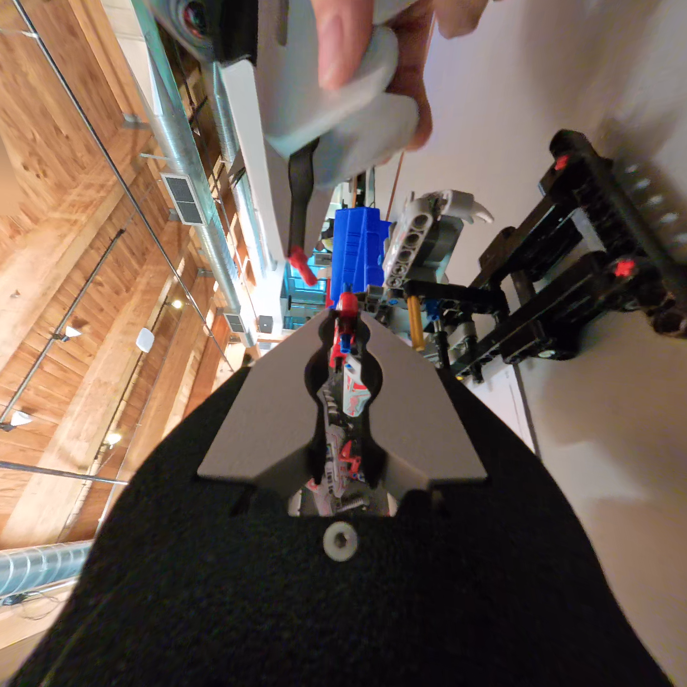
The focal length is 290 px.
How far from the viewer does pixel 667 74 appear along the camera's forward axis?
87 millimetres

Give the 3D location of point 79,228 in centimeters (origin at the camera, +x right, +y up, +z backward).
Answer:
(-235.4, 102.5, -256.8)

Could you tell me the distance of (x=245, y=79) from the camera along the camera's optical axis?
0.315 feet

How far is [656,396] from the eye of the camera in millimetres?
83

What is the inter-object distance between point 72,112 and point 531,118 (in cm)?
433.0

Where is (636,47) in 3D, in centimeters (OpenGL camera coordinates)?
(9.8, 9.9, -9.7)

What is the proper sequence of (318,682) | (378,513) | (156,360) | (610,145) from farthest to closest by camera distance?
1. (156,360)
2. (378,513)
3. (610,145)
4. (318,682)

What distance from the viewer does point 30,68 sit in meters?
2.372

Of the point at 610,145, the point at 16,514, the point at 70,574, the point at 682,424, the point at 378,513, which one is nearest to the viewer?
the point at 682,424

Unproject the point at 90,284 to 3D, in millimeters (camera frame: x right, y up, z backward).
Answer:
(-2772, 645, -3161)

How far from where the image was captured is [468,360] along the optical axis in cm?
13.9

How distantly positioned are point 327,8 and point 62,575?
347.2 centimetres

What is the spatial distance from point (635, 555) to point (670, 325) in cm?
6.9

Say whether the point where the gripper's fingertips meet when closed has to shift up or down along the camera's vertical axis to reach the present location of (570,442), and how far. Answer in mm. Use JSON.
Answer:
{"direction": "down", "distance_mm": 52}

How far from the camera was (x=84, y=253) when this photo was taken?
10.034 ft

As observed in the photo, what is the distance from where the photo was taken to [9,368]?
7.918 feet

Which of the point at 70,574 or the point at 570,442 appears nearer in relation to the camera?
the point at 570,442

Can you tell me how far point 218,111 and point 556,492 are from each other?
6449 mm

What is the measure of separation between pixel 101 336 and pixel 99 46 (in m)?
2.978

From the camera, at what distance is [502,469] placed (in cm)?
6.6

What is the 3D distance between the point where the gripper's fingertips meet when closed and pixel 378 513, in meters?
0.228

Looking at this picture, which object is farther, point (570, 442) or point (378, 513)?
point (378, 513)

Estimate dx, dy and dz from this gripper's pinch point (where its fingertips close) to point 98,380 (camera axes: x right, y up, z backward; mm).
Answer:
(-2684, -425, -3010)

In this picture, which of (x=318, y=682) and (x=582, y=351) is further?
(x=582, y=351)

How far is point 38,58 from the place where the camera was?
243.1 cm

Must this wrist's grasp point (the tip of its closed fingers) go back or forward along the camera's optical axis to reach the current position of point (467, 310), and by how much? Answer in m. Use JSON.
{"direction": "back", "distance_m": 0.019}

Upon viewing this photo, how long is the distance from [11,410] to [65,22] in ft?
11.595
